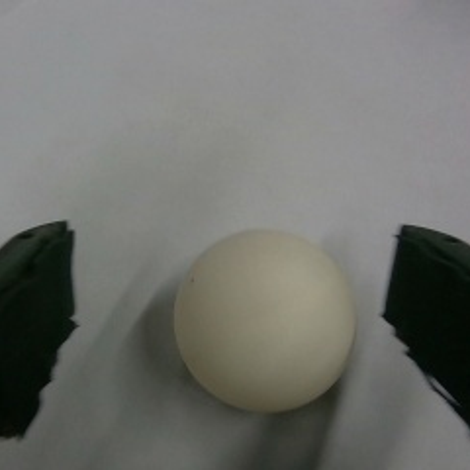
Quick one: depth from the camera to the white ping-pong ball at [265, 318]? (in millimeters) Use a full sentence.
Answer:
The camera sees the white ping-pong ball at [265, 318] at a depth of 78mm.
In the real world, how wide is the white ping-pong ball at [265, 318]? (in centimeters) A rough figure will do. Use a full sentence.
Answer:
To fit around the white ping-pong ball at [265, 318], the fingers should spread 4cm.
